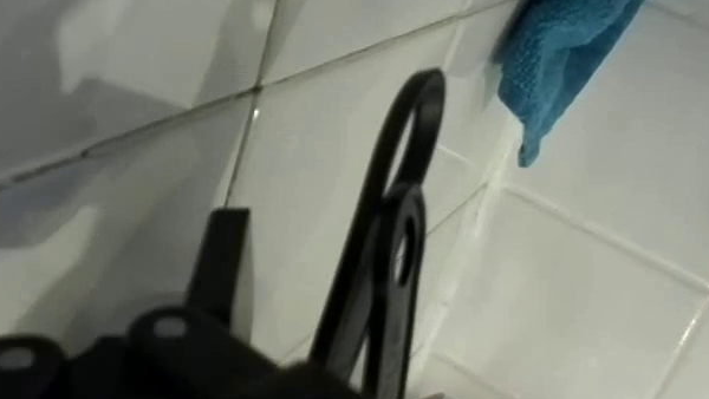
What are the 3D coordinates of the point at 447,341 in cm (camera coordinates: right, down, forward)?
(5.1, 7.7, 48.6)

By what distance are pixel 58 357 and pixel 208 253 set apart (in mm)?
34

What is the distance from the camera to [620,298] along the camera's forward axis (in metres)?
0.425

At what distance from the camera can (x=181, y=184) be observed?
170 millimetres

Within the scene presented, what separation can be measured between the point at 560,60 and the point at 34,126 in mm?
250

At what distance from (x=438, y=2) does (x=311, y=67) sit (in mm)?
67

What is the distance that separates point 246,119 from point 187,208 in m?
0.022

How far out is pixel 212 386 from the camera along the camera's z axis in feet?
0.333

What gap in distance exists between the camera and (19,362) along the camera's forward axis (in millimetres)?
105

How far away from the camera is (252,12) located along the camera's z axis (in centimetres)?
16.1

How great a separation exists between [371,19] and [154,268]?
8.1 cm

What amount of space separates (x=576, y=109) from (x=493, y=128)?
0.048 meters

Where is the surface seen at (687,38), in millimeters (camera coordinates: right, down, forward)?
(141, -69, 368)

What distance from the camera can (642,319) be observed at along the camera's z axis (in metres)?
0.424

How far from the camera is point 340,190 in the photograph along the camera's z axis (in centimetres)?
25.2

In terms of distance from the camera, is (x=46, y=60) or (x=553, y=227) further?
(x=553, y=227)

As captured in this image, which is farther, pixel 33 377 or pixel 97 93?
pixel 97 93

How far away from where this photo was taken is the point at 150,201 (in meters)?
0.163

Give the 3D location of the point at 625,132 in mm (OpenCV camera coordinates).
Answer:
(123, -31, 395)

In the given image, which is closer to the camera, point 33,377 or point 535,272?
point 33,377

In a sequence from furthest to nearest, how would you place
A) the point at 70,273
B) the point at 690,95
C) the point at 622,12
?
1. the point at 690,95
2. the point at 622,12
3. the point at 70,273

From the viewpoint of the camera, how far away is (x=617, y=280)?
0.423 meters

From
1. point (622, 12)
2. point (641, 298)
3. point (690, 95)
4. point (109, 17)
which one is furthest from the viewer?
point (641, 298)
